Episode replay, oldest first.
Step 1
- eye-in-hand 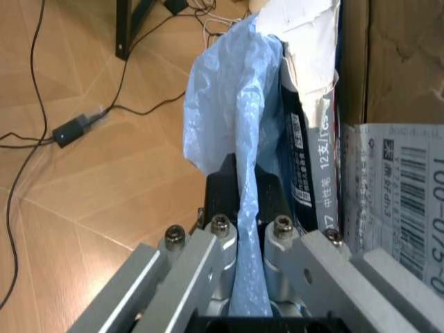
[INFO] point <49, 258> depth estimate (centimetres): 70.8
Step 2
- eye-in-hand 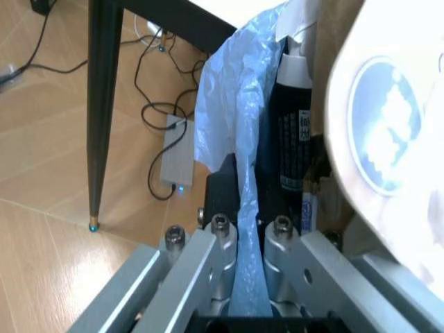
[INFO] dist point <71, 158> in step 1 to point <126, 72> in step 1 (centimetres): 42.9
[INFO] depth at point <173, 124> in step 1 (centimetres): 109.3
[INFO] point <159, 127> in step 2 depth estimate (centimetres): 101.3
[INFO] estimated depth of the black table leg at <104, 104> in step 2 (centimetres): 42.6
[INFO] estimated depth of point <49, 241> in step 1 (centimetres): 72.4
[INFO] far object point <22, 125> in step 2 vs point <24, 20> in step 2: point <24, 20> in step 2
